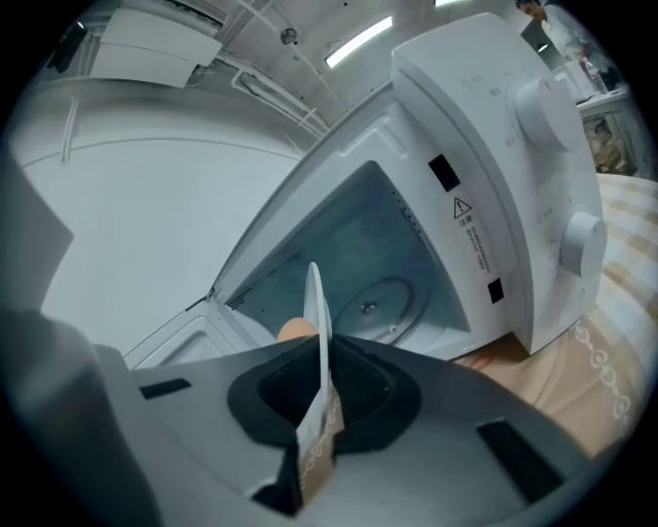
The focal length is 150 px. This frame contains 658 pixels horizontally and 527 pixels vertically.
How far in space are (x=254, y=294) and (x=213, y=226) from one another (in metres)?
0.579

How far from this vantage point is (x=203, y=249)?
0.542 m

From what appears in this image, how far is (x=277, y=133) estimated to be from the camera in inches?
77.78

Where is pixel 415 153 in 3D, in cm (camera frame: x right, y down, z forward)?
(5.2, -6.4, 7.5)

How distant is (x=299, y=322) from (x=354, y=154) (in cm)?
14.5

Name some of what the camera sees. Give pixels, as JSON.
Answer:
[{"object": "white plate", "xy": [317, 310]}, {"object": "microwave", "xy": [494, 155]}, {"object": "glass tray", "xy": [375, 304]}]

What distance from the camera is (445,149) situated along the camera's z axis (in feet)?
0.218

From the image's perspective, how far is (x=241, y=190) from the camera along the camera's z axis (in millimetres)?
873

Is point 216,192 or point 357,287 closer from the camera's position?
point 357,287

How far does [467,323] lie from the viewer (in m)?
0.109

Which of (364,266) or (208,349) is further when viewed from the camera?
(364,266)

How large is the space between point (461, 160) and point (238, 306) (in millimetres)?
321

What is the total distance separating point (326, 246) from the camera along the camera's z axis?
0.392 m

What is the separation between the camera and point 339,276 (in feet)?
1.359

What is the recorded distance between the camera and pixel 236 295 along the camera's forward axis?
0.773 ft

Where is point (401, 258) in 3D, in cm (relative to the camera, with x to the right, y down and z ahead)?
(16.1, -0.4, 32.9)

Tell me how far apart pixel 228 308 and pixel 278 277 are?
13.5cm

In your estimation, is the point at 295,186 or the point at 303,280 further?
the point at 303,280
